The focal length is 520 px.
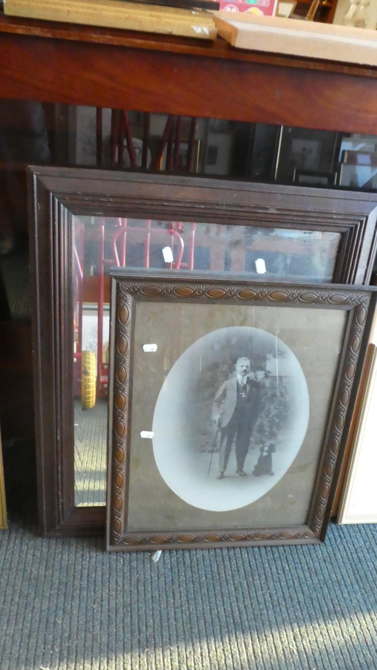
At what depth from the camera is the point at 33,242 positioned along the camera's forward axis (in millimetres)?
735

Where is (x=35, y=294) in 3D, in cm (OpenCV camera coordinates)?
(-23, -6, 76)

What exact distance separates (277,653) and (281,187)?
2.24ft

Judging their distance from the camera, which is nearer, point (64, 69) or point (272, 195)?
point (64, 69)

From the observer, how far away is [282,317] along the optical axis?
2.67ft

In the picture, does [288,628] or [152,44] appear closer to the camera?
[152,44]

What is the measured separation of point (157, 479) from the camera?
0.86 meters

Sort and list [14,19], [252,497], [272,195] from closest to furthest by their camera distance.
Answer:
[14,19] < [272,195] < [252,497]

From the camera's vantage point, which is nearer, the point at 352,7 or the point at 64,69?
the point at 64,69

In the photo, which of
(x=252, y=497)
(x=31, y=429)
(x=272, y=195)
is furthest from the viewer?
(x=31, y=429)

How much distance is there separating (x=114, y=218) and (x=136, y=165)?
183mm

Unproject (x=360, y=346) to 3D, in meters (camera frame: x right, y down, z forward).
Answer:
(0.28, 0.02, 0.85)

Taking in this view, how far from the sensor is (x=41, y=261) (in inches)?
29.4

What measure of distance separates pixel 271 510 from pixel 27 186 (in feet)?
2.19

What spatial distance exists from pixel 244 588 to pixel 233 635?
3.3 inches

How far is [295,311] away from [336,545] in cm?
46

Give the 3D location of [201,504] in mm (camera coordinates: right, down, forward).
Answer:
(22, 291, 887)

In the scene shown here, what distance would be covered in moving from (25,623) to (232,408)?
0.45 m

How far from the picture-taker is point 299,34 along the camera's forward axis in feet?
2.09

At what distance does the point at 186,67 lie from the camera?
2.13ft

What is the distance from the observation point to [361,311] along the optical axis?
82cm

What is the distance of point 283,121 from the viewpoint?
2.30ft

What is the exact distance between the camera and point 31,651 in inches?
28.6
